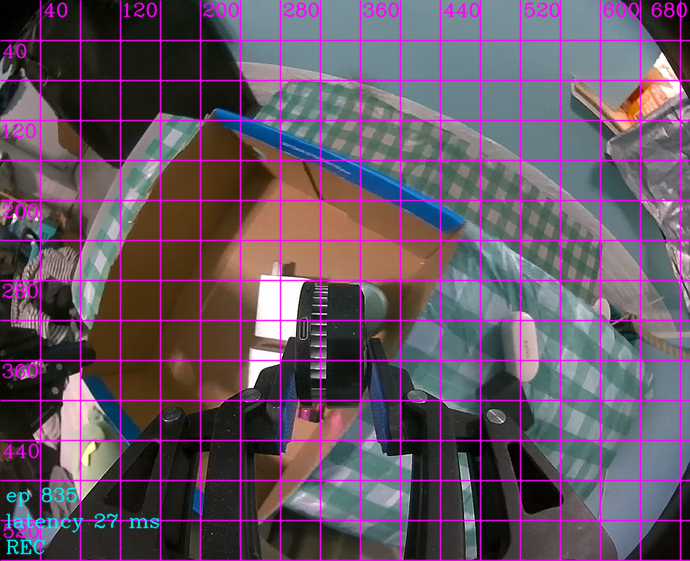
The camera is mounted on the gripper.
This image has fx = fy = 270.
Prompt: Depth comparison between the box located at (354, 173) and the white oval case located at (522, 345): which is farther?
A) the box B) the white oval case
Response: B) the white oval case

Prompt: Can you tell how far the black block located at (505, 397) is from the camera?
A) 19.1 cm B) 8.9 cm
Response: A) 19.1 cm

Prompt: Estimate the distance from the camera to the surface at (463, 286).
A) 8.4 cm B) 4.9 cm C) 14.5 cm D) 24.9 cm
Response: D) 24.9 cm

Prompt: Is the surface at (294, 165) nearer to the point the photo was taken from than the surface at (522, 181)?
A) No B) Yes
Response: B) Yes

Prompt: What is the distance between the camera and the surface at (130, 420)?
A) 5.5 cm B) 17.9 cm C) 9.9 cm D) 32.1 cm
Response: B) 17.9 cm

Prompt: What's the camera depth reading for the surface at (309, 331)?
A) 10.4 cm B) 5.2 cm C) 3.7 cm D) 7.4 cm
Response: A) 10.4 cm

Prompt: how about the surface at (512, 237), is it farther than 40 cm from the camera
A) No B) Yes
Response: B) Yes

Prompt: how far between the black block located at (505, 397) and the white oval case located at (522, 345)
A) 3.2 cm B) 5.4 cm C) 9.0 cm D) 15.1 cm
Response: B) 5.4 cm

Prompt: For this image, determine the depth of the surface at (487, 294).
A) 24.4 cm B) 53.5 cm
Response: A) 24.4 cm

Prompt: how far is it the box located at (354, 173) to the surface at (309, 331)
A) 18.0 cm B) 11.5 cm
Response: B) 11.5 cm

